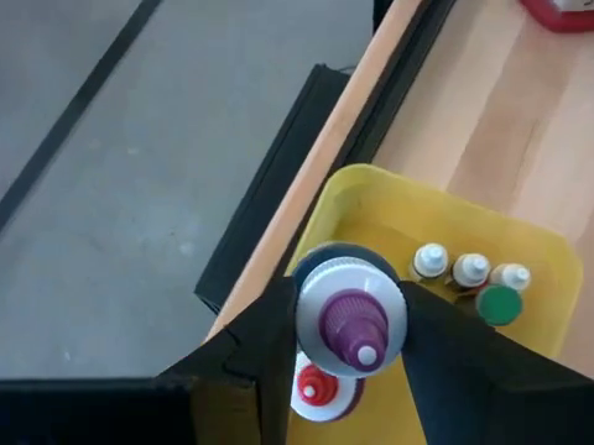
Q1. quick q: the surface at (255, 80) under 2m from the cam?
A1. yep

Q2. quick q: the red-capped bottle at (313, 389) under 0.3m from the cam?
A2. yep

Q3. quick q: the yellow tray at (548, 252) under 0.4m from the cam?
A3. yep

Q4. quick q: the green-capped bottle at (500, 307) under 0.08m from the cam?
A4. nope

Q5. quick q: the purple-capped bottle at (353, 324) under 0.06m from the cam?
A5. nope

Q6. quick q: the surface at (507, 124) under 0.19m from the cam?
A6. nope

